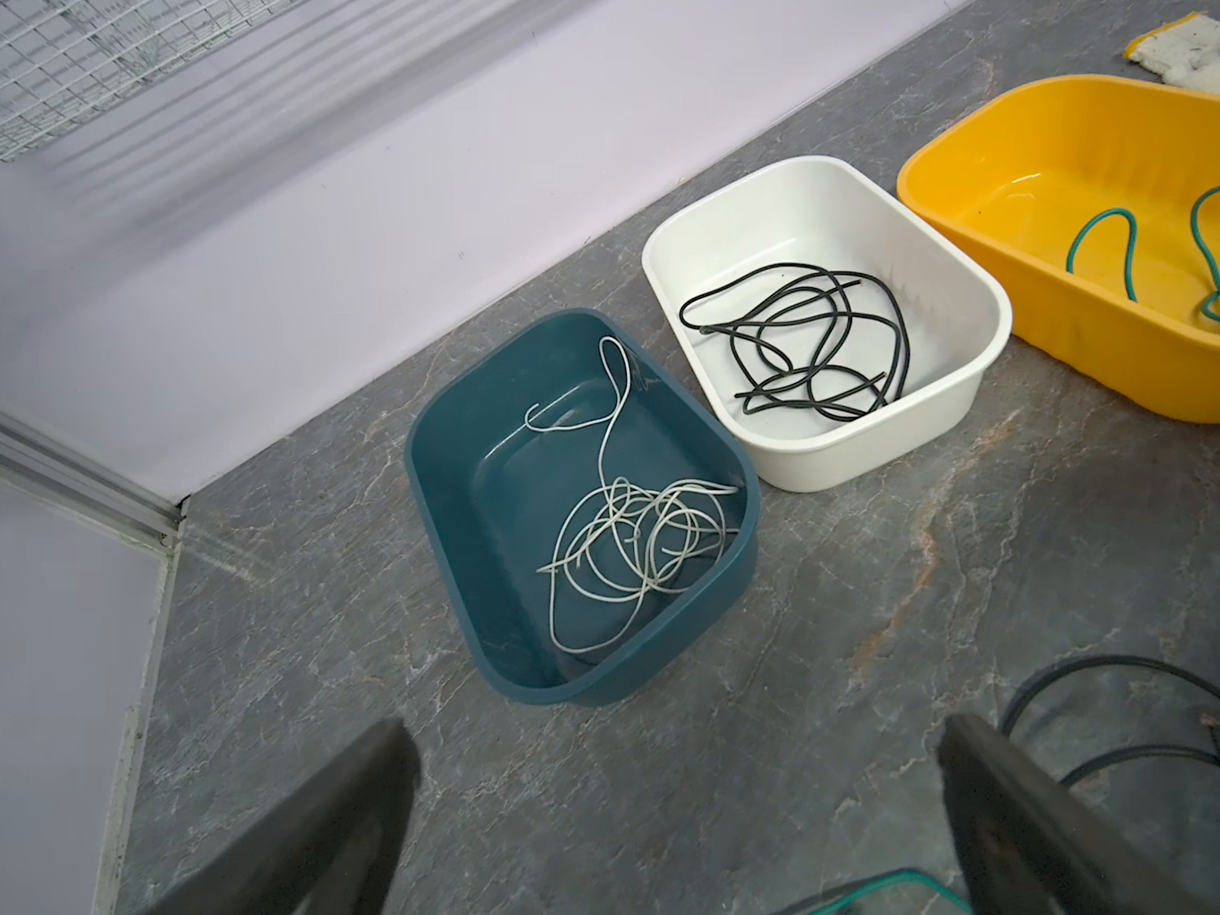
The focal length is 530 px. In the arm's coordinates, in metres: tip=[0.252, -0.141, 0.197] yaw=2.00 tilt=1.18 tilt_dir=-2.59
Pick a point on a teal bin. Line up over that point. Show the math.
Teal bin: at (501, 481)
Where the gripper would land: (786, 853)
Error right in the picture ≈ -0.178 m
Error up in the picture ≈ 0.220 m
Picture right, in the arm's axes = (cos(yaw), sin(yaw)) = (cos(2.00), sin(2.00)) = (-0.416, 0.909)
Picture up, in the arm's axes = (-sin(yaw), cos(yaw)) = (-0.909, -0.416)
Move = error right * picture right + error up * picture up = -0.178 * (-0.416, 0.909) + 0.220 * (-0.909, -0.416) = (-0.126, -0.253) m
New position = tip + move = (0.252, -0.141) + (-0.126, -0.253) = (0.126, -0.394) m
Length of the move = sqrt((-0.126)^2 + (-0.253)^2) = 0.283 m
Lined up before moving (within 0.02 m)? 0.283 >= 0.02, so no
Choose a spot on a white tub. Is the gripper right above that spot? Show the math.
White tub: at (805, 212)
Where the gripper would land: (786, 853)
Error right in the picture ≈ 0.082 m
Error up in the picture ≈ 0.387 m
Picture right, in the arm's axes = (cos(yaw), sin(yaw)) = (cos(2.00), sin(2.00)) = (-0.416, 0.909)
Picture up, in the arm's axes = (-sin(yaw), cos(yaw)) = (-0.909, -0.416)
Move = error right * picture right + error up * picture up = 0.082 * (-0.416, 0.909) + 0.387 * (-0.909, -0.416) = (-0.386, -0.086) m
New position = tip + move = (0.252, -0.141) + (-0.386, -0.086) = (-0.134, -0.227) m
Length of the move = sqrt((-0.386)^2 + (-0.086)^2) = 0.395 m
Lined up (within 0.02 m)? 0.395 >= 0.02, so no
